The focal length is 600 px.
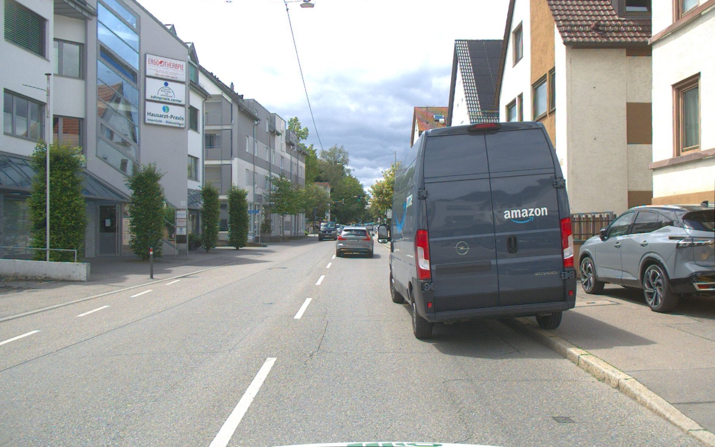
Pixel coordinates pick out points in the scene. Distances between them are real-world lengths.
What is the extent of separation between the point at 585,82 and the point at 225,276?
13591mm

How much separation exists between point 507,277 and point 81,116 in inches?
979

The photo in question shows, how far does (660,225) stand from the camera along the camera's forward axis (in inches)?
375

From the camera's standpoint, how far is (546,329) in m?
8.36

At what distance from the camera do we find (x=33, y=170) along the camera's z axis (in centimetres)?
2231

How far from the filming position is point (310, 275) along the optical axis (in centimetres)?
1961

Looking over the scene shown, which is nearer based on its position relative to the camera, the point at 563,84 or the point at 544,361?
the point at 544,361

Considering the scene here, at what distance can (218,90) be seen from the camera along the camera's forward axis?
51948 millimetres

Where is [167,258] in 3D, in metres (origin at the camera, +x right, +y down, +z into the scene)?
(-9.14, 1.73, 28.07)

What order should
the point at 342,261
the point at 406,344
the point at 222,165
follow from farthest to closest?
1. the point at 222,165
2. the point at 342,261
3. the point at 406,344

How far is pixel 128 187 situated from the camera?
28.0 meters

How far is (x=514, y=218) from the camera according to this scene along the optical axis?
7455 mm

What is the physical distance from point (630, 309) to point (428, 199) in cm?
441

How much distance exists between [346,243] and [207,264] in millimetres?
6766

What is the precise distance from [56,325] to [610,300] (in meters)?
9.61

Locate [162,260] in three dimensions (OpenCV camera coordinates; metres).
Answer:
(-9.05, 1.75, 27.10)

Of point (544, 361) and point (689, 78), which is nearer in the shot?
point (544, 361)

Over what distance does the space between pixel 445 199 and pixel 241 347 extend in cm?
318

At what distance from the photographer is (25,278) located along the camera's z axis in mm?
16908

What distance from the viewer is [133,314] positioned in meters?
11.2

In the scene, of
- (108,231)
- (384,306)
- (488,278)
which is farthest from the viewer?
(108,231)

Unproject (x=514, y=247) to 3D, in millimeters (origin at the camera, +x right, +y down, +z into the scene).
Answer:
(1871, 321, 7448)

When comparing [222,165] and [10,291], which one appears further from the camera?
[222,165]
